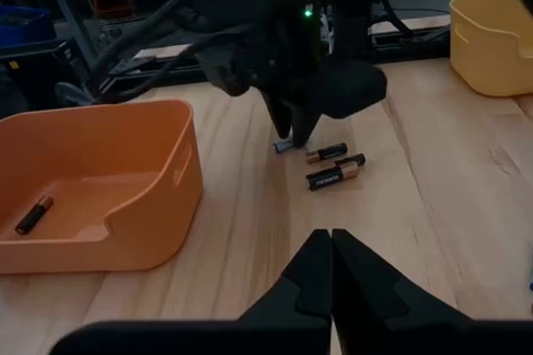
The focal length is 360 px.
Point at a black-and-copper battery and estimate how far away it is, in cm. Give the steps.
Location: (25, 225)
Edges: (19, 232), (50, 197)
Size in the image = sqrt((50 - 19)^2 + (232 - 197)^2) = 47 px
Physical size: about 4.2 cm
Depth = focal length * physical size / size in the image = 360 * 4.2 / 47 = 32.2 cm
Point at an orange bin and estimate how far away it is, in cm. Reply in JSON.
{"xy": [101, 157], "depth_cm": 36.3}
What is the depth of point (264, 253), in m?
0.275
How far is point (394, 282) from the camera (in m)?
0.071
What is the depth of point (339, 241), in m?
0.095
